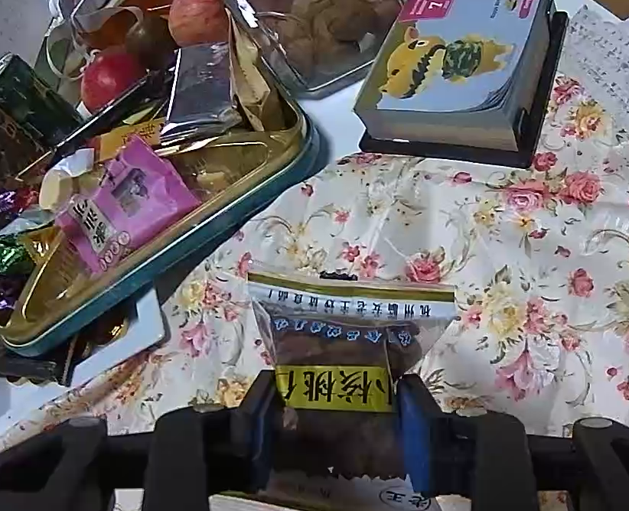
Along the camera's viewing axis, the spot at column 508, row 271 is 30 cm out.
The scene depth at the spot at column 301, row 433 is 13 cm.
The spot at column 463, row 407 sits 27 cm from the camera.
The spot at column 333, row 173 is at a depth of 38 cm.
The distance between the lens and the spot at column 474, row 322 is 30 cm.
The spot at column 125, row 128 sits 44 cm from the camera.
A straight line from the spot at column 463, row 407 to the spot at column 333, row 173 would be 18 cm long.
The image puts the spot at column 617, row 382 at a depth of 25 cm.
